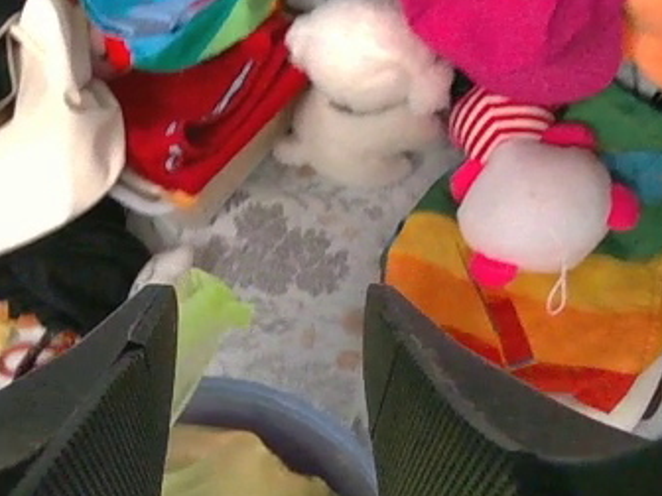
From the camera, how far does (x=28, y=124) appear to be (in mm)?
711

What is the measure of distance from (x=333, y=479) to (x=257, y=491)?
44 millimetres

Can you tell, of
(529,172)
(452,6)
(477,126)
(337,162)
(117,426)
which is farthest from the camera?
(337,162)

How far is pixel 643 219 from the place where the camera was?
66.1 cm

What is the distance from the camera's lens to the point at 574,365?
1.994ft

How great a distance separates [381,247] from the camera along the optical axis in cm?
76.1

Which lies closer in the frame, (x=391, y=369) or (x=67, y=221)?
(x=391, y=369)

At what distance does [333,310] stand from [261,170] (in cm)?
19.1

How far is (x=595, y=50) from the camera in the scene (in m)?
0.55

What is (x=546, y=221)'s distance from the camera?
62.2cm

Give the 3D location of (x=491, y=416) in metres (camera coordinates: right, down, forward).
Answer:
(0.017, 0.018, 0.084)

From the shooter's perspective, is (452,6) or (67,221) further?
(67,221)

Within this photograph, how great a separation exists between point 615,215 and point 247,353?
346 mm

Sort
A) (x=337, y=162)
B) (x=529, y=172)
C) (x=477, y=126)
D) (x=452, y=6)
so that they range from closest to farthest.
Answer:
(x=452, y=6) < (x=529, y=172) < (x=477, y=126) < (x=337, y=162)

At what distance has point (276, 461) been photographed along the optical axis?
1.368 feet

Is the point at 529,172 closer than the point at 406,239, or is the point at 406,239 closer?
the point at 529,172

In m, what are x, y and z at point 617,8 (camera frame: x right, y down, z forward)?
(0.190, -0.160, 0.515)

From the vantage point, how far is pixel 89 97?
668mm

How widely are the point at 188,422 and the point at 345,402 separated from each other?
27.7cm

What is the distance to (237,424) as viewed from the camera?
42.6 cm

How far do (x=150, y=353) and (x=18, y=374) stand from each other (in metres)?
0.69

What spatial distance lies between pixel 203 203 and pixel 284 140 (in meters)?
0.12

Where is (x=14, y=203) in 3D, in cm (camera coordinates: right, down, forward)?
(-30.7, -4.3, 72.0)
